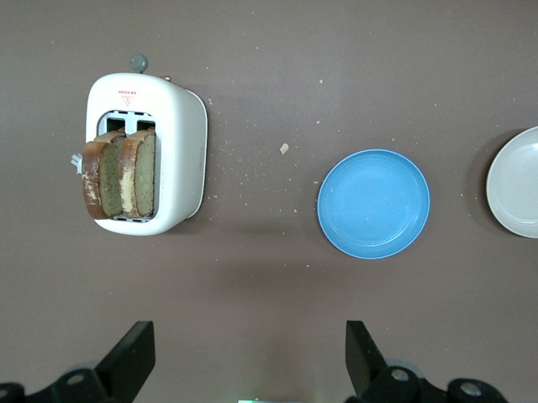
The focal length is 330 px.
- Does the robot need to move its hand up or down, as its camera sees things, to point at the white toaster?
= up
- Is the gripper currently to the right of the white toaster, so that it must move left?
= yes
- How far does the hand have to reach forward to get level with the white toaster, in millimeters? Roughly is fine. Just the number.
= 295
